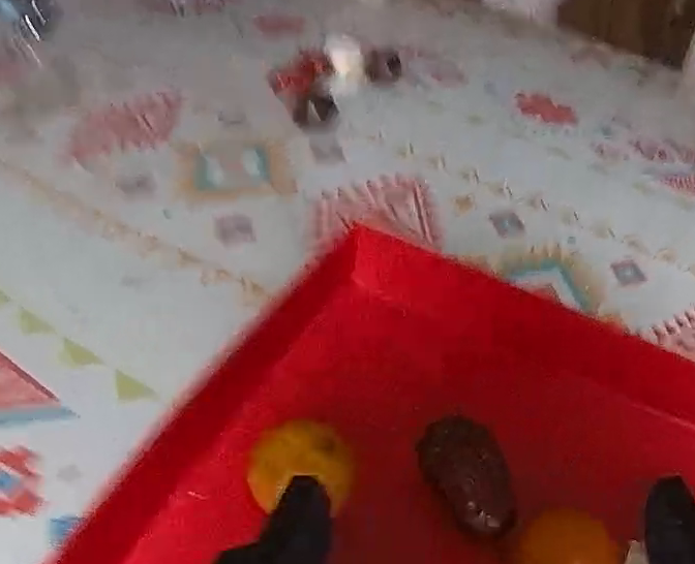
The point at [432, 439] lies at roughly twenty centimetres from the camera.
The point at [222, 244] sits thirty-one centimetres from the camera.
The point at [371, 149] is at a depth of thirty-eight centimetres.
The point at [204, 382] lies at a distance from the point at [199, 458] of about three centimetres.
